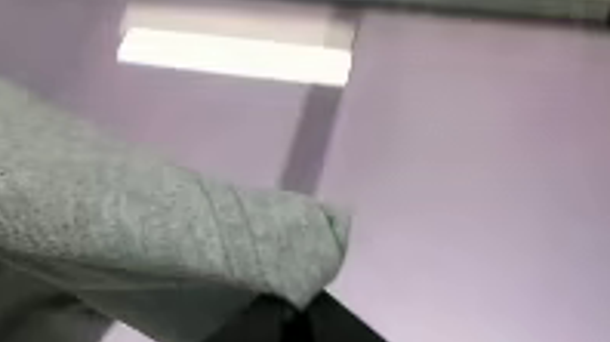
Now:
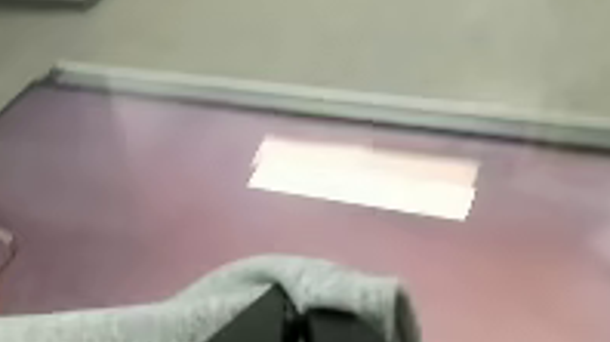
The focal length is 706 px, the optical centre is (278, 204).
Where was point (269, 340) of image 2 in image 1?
on the gripper
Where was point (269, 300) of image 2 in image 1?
on the gripper
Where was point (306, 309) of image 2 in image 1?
on the gripper
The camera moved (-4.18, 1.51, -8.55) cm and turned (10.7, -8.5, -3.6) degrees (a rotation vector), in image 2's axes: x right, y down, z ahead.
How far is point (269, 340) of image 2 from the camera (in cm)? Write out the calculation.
In image 1: it moves with the camera, so can't triangulate
Depth ~ 12.9 cm
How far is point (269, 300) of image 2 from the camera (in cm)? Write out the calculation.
In image 1: it moves with the camera, so can't triangulate
Depth ~ 15.1 cm
